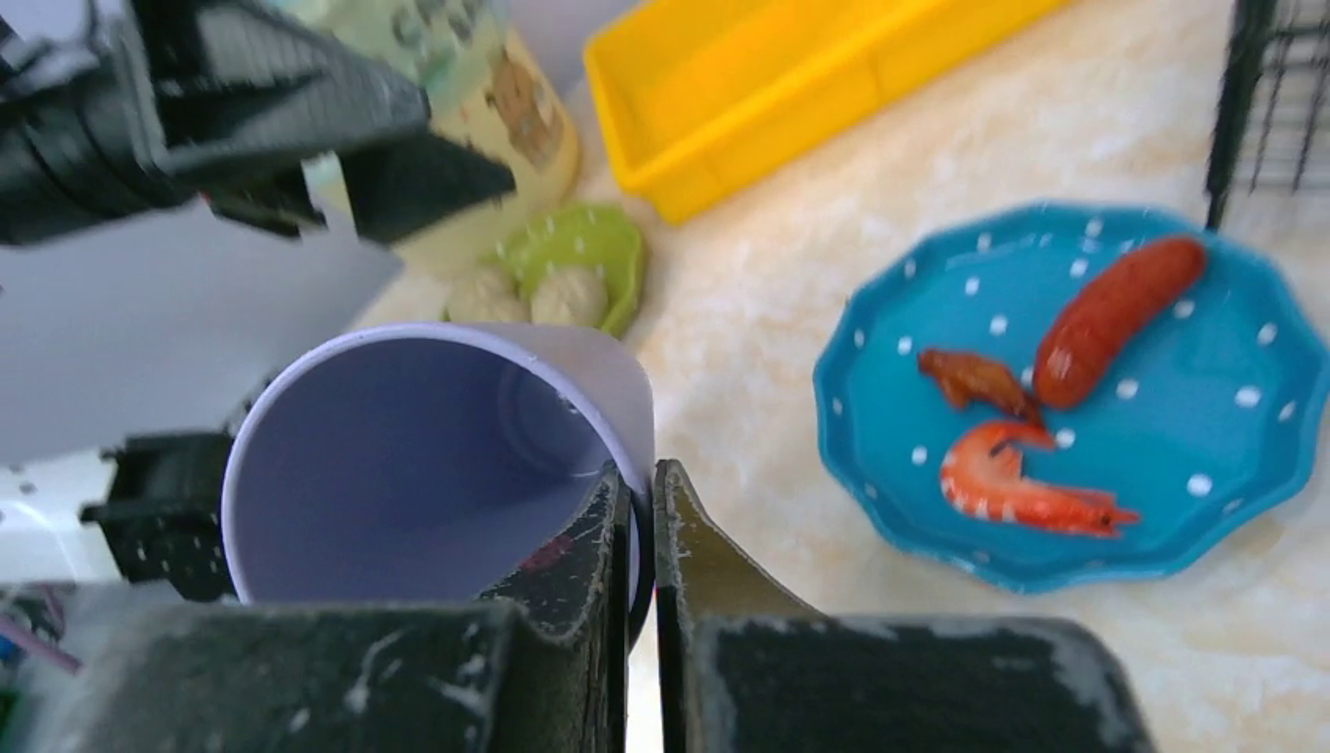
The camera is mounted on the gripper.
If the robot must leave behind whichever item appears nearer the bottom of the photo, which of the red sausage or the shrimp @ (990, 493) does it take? the red sausage
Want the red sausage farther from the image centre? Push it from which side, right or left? left
